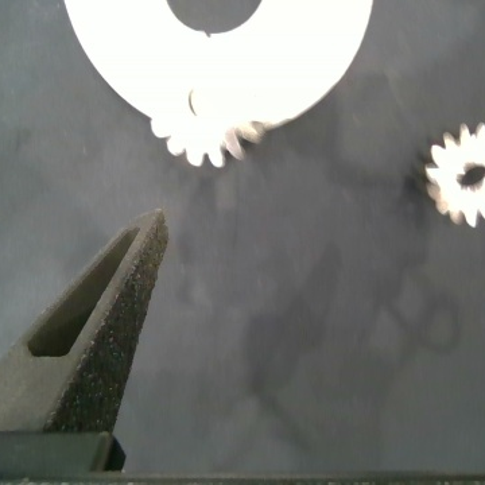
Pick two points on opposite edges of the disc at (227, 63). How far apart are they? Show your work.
True size ≈ 12.1 cm
Opposite edges: (93, 63), (349, 63)
Size in pixels = 349 - 93 = 256 px
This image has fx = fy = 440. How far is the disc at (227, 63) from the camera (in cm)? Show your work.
Depth = focal length × true size / size in pixels = 440 × 12.1 / 256 = 20.8 cm
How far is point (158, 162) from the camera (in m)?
0.225
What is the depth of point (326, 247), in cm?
23.7
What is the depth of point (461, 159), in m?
0.198
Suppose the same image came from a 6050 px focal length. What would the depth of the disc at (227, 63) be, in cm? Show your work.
Depth = focal length × true size / size in pixels = 6050 × 12.1 / 256 = 286.0 cm
